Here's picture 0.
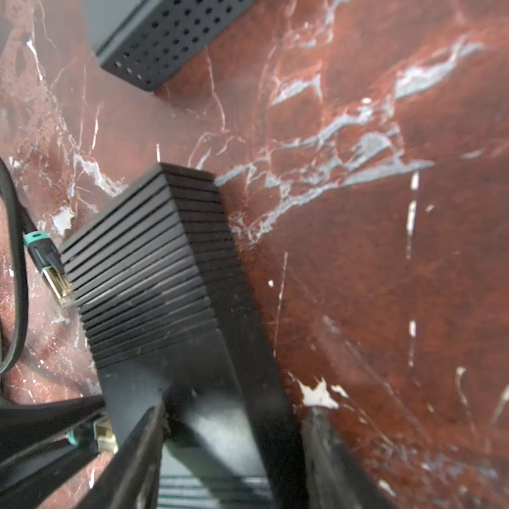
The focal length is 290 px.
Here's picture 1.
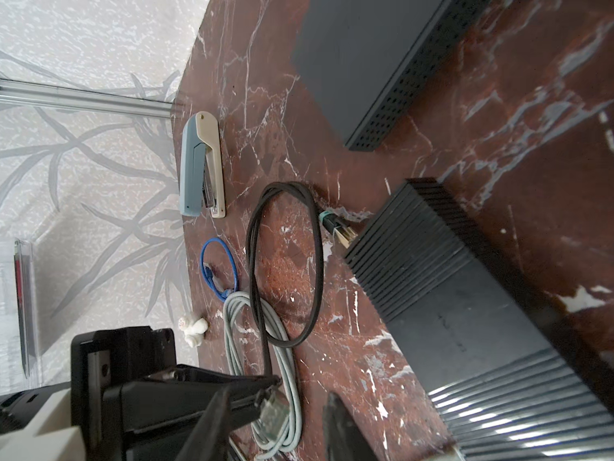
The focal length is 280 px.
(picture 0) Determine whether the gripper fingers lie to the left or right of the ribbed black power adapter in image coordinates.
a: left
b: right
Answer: b
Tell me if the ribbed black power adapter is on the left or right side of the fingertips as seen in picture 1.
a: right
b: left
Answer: a
